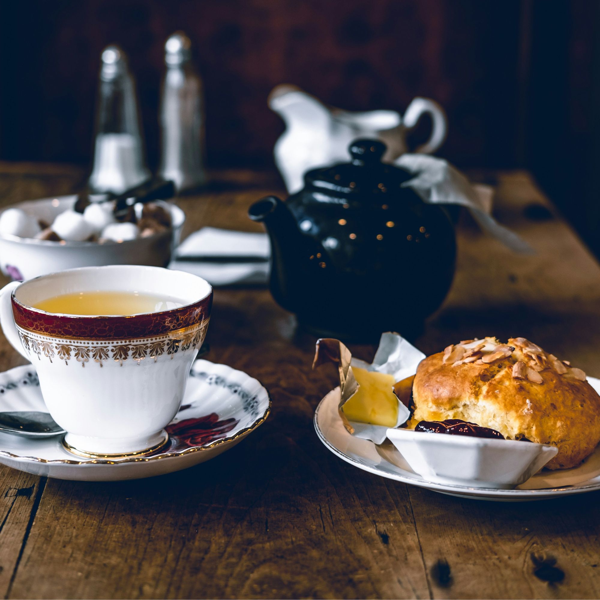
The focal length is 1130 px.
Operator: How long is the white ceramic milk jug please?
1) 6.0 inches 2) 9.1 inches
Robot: 1
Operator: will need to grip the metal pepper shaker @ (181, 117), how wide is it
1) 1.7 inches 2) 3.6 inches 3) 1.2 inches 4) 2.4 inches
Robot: 1
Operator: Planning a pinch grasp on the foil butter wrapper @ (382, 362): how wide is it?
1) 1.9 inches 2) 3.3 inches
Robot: 1
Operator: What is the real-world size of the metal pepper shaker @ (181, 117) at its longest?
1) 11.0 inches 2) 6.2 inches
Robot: 2
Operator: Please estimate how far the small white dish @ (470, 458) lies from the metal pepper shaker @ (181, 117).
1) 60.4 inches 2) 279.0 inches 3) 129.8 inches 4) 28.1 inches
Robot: 4
